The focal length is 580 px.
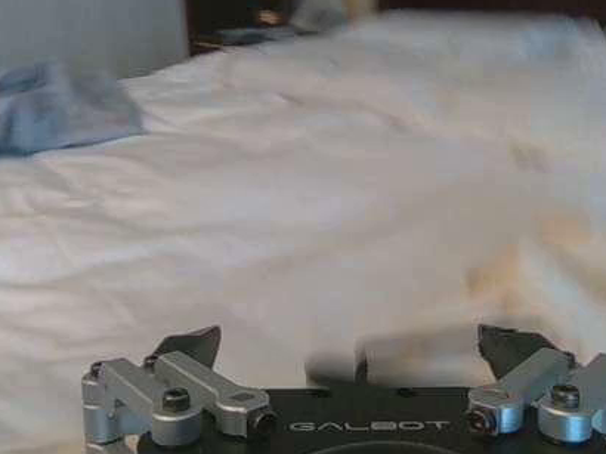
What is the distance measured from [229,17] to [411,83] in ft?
9.107

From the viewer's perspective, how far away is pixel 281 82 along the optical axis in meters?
1.282

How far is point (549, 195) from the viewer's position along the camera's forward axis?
653 mm

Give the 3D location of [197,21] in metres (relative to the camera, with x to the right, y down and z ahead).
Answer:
(-0.658, -1.283, 3.604)

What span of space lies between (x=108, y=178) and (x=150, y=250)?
25.6 centimetres

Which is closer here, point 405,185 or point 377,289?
point 377,289

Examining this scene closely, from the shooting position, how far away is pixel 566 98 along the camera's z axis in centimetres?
83.2

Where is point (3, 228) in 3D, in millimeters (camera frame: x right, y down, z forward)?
(-344, 1, 678)

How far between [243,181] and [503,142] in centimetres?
37.7

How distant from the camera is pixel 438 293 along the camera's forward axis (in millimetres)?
497

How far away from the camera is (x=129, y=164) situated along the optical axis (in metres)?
0.864

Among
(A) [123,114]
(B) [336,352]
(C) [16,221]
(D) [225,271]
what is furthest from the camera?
(A) [123,114]

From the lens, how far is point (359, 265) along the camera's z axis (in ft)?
1.828

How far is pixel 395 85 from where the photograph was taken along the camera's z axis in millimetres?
1047

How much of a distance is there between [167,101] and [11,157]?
0.442 meters

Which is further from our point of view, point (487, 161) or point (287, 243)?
point (487, 161)

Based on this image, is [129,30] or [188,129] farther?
[129,30]

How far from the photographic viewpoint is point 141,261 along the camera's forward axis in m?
0.590

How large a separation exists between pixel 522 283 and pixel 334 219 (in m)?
0.226

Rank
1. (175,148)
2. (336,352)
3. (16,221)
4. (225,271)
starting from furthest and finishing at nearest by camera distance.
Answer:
1. (175,148)
2. (16,221)
3. (225,271)
4. (336,352)

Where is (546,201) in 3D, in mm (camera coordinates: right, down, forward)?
(272, -28, 641)

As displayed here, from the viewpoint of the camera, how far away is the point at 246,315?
0.495 m

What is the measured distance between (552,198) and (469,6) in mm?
1557
